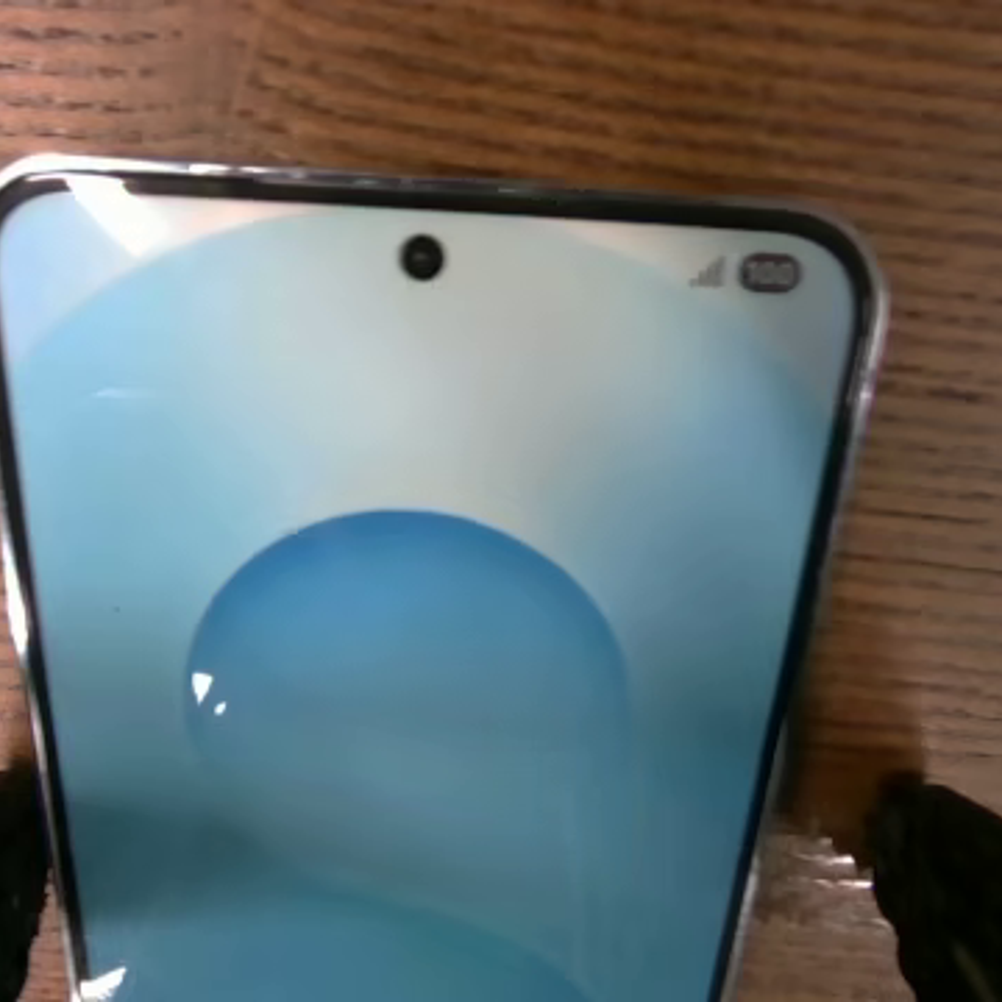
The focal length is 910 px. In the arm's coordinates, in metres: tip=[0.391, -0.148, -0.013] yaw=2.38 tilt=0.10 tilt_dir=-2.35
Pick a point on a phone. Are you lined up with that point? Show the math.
Phone: at (430, 421)
Going straight down, the gripper lands at: (469, 823)
Offset right in the image ~ -0.004 m
Offset up in the image ~ 0.045 m
Image right, in the arm's axes = (cos(yaw), sin(yaw)) = (cos(2.38), sin(2.38)) = (-0.724, 0.690)
Image up, in the arm's axes = (-sin(yaw), cos(yaw)) = (-0.690, -0.724)
Move = offset right * image right + offset up * image up = -0.004 * (-0.724, 0.690) + 0.045 * (-0.690, -0.724) = (-0.028, -0.035) m
Goal = tip + move = (0.391, -0.148) + (-0.028, -0.035) = (0.363, -0.183) m
Distance to move = sqrt((-0.028)**2 + (-0.035)**2) = 0.045 m
Lined up (within 0.02 m)? 0.045 >= 0.02, so no
